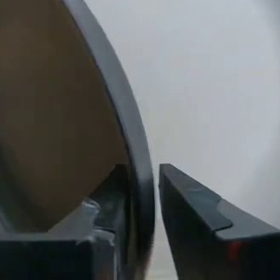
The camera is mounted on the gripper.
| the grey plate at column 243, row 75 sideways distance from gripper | 2.4 inches to the right |
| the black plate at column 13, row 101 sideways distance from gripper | 2.8 inches to the left |
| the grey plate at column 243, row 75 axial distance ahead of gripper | 2.3 inches |
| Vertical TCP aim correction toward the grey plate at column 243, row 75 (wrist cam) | Up |
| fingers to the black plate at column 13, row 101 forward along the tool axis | 2.2 inches |
